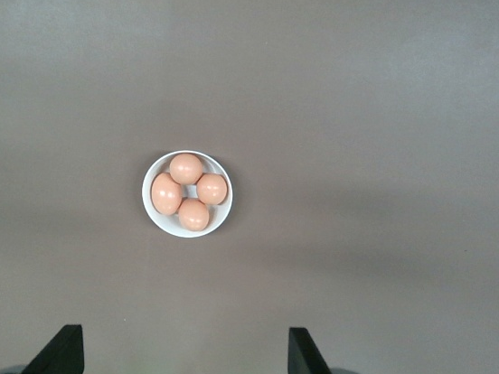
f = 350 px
I need the distance between the fingertips and the bowl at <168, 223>.
~13.0 inches
Please report the distance between the fingertips and the orange-brown egg at <194, 215>.
~12.1 inches
